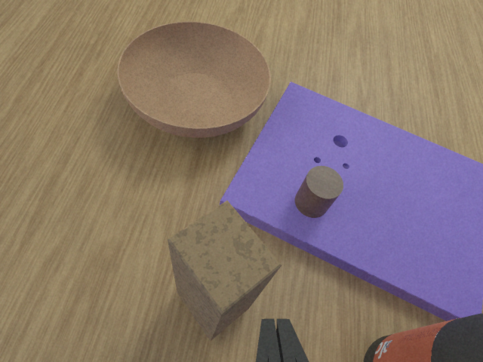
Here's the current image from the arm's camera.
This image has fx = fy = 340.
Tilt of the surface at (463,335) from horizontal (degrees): 61
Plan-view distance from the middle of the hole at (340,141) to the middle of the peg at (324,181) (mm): 71
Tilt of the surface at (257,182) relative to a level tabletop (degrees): 0
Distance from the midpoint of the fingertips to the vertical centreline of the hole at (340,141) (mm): 193
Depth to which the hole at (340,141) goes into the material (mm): 9
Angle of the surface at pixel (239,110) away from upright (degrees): 58
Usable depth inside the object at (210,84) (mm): 36
